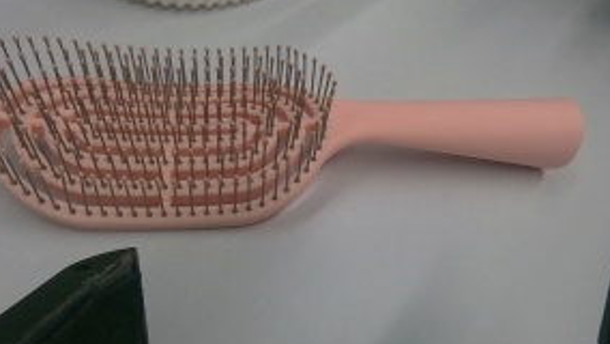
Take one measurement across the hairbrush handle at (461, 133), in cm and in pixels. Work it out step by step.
Real size ≈ 10.5 cm
Edges: (329, 133), (583, 133)
Apparent size = 583 − 329 = 254 px
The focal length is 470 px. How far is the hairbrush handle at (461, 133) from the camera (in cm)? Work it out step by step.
Depth = focal length × real size / apparent size = 470 × 10.5 / 254 = 19.4 cm
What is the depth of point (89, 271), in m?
0.078
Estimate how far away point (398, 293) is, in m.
0.169
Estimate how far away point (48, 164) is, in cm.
15.9
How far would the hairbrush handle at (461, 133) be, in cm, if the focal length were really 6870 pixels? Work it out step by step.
Depth = focal length × real size / apparent size = 6870 × 10.5 / 254 = 284.0 cm
